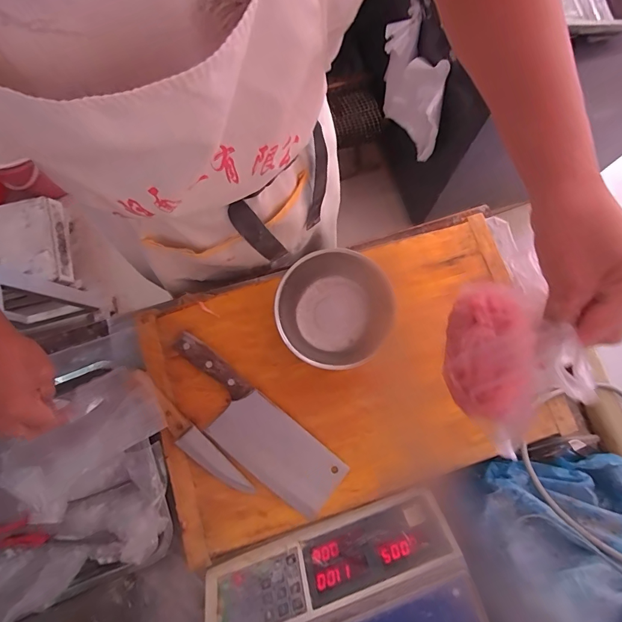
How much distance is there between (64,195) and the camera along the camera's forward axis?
5.059 ft

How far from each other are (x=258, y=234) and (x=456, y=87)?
77.5cm

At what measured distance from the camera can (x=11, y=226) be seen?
1.419 metres

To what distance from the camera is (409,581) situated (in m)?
0.462

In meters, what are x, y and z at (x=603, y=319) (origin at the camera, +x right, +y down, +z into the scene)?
(0.221, 0.005, 0.269)

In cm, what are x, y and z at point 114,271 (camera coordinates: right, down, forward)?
(-82.8, -17.5, 164.3)

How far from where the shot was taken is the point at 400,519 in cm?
52.1

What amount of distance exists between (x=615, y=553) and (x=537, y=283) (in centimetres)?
34.9

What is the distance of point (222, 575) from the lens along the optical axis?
536mm

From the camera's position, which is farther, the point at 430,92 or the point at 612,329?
the point at 430,92

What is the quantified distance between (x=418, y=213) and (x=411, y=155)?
0.196 meters

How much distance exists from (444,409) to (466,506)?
0.131m

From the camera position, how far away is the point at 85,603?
0.483m

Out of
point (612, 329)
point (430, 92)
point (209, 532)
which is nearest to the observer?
point (612, 329)

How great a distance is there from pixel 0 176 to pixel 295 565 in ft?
5.762

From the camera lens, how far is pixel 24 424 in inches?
18.41

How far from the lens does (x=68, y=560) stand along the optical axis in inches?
21.00

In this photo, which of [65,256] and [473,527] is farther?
[65,256]

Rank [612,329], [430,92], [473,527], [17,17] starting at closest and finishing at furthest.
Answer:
[17,17] → [612,329] → [473,527] → [430,92]

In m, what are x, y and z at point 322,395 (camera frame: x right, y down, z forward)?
(0.020, 0.125, 0.568)

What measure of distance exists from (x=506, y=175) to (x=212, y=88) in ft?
3.352

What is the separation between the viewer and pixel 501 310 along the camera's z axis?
374mm

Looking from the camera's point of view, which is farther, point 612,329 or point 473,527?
point 473,527
